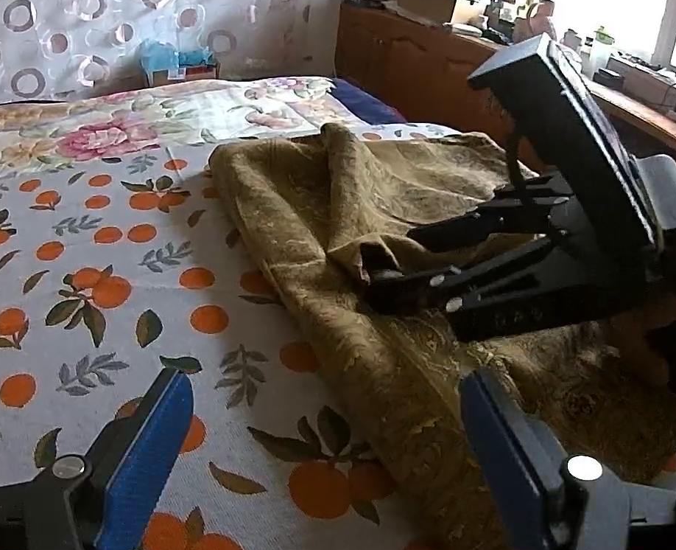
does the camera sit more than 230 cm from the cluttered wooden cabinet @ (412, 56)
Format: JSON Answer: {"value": false}
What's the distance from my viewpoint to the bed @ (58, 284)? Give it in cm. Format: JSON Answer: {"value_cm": 23.5}
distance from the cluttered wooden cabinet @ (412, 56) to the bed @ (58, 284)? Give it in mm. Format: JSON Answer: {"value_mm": 1881}
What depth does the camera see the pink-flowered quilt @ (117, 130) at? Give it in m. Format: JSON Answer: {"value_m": 1.041}
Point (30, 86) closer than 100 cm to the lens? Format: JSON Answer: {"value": false}
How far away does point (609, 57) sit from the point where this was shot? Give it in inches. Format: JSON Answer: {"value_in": 54.5}
